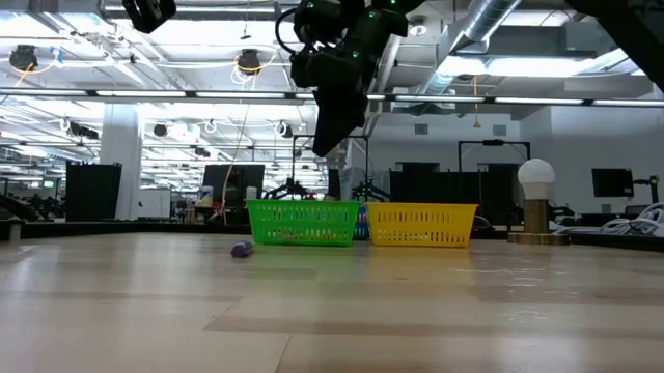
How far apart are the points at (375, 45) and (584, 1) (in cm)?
27.0
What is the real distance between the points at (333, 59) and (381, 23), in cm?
12.0
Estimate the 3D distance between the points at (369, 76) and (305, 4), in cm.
13.4
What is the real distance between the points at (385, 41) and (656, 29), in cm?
30.5
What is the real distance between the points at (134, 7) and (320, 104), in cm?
22.3
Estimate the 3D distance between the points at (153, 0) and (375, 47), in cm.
26.5
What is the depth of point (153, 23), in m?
0.38
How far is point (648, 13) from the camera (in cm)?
38.7
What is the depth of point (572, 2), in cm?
44.7
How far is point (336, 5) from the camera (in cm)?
45.5
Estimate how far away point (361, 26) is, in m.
0.44
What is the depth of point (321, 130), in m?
0.44
